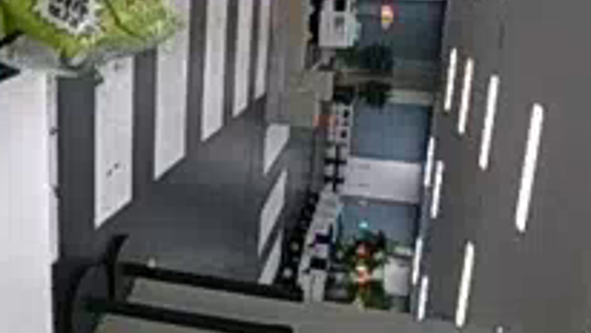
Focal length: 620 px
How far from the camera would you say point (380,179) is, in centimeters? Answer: 1503.1 centimeters
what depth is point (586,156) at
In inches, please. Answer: 195.3 inches
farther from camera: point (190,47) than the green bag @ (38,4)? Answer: Yep
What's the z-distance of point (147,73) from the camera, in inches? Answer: 120.4 inches
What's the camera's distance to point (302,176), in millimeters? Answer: 12072 millimeters
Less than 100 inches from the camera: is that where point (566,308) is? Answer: Nope
